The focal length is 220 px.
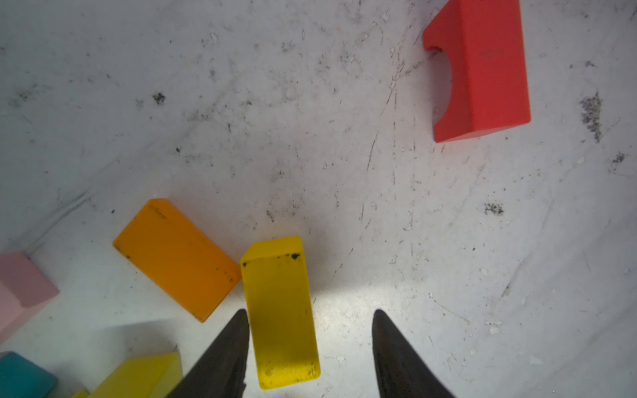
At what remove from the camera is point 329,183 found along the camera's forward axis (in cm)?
12.9

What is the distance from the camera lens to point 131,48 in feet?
0.388

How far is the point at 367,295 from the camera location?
0.439ft

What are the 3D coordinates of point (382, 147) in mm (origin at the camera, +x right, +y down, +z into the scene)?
(41, -27, 130)

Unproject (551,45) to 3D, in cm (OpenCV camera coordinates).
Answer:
(14.5, -8.5, 13.6)

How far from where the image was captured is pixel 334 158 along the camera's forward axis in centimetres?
12.9

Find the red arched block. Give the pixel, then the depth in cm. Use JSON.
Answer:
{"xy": [478, 69], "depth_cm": 10.1}

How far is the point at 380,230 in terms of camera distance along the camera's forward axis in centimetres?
13.3

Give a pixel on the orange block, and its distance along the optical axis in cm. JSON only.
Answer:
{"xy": [176, 258], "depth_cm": 11.1}

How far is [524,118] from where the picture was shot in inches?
4.12

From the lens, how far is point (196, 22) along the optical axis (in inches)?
4.73

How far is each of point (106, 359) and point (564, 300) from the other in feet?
0.911

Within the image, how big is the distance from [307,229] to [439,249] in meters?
0.081

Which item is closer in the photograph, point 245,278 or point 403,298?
point 245,278

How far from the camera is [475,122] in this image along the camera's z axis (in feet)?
0.338

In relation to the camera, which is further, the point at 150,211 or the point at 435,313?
the point at 435,313

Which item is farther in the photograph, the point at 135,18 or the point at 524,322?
the point at 524,322

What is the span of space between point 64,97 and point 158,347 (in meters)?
0.135

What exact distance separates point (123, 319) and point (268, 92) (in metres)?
0.143

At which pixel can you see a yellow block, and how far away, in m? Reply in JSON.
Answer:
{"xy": [279, 310], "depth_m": 0.103}
